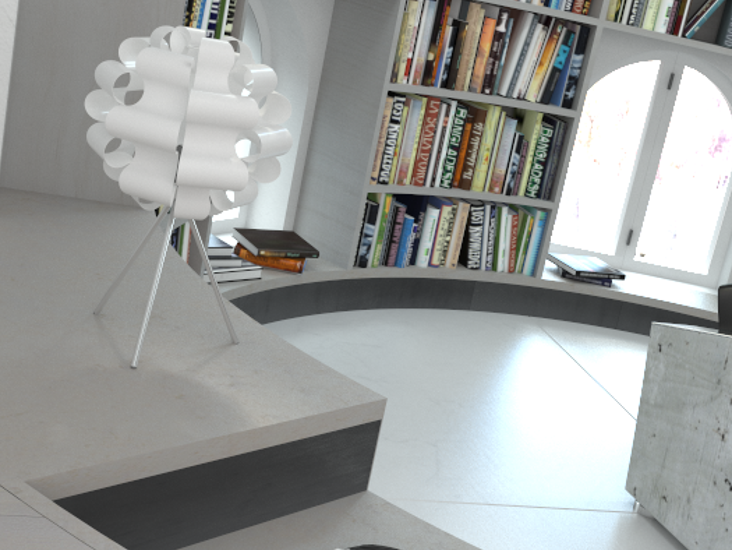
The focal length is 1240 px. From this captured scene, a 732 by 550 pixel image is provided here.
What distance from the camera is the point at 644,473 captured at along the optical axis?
3500 millimetres

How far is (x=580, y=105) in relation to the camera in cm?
506

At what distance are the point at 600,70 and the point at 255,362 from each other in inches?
143

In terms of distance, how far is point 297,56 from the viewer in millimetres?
4797

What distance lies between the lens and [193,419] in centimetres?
186

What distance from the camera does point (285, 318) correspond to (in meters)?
4.62

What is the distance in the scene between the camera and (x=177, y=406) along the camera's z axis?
189 centimetres

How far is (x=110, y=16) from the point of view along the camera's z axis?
9.35ft

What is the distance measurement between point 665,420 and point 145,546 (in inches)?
79.3

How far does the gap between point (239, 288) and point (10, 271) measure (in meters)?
1.97

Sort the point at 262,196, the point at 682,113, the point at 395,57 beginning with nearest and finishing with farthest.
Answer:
the point at 395,57
the point at 262,196
the point at 682,113

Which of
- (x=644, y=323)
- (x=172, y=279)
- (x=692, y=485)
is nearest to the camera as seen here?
(x=172, y=279)

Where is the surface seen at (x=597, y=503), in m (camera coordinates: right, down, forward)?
(0.67, 0.67, 3.55)

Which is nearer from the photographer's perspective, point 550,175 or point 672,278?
point 550,175

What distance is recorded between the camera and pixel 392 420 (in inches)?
152

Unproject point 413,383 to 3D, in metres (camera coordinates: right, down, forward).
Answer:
(0.16, 0.37, 4.23)

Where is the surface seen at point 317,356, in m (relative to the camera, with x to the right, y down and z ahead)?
(-0.17, 0.28, 4.30)

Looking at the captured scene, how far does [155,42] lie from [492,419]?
2.34 metres

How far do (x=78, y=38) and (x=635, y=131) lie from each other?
2977 centimetres

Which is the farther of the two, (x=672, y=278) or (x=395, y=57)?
(x=672, y=278)

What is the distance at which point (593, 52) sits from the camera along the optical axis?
5007 millimetres

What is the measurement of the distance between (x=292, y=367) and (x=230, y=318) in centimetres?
24

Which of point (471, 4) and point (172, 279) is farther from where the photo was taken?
point (471, 4)
